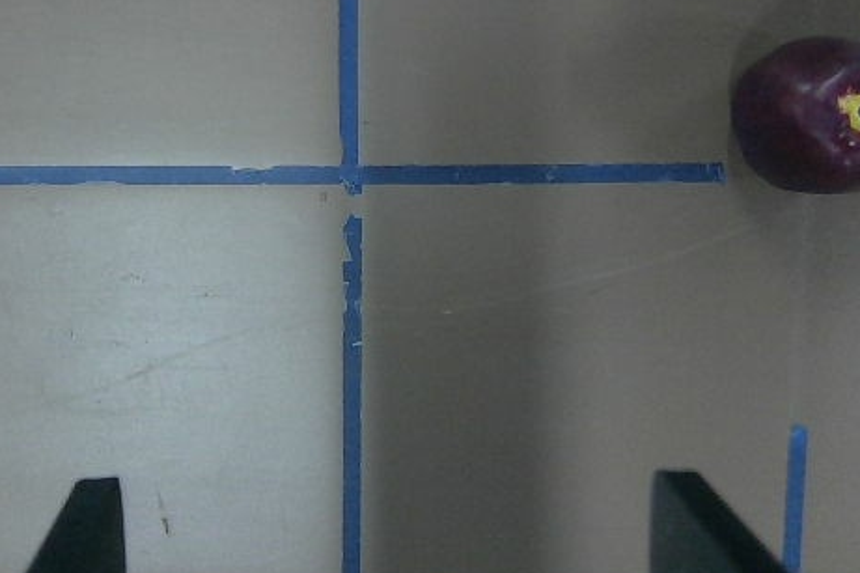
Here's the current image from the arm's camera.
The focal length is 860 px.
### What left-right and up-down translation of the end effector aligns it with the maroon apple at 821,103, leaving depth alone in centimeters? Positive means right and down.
[20.6, -6.7]

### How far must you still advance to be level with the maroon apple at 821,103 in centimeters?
22.6

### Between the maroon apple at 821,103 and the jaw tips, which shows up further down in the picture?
the jaw tips

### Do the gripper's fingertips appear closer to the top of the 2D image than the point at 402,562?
yes

